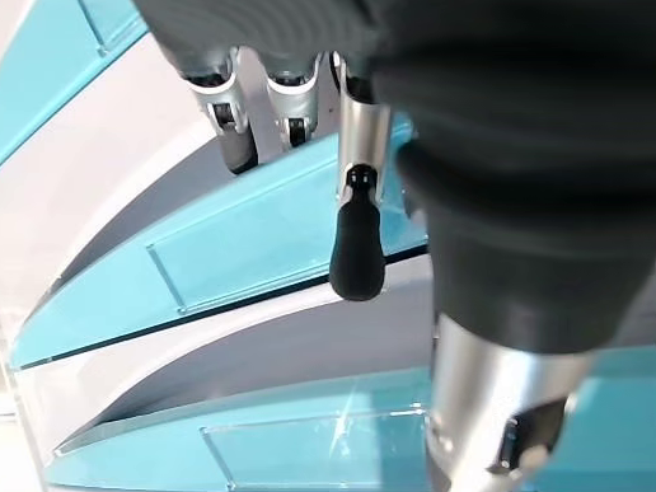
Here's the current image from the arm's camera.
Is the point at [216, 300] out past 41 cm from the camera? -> nope
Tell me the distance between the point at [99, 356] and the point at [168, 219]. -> about 11.6 cm
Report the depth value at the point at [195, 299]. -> about 18.7 cm
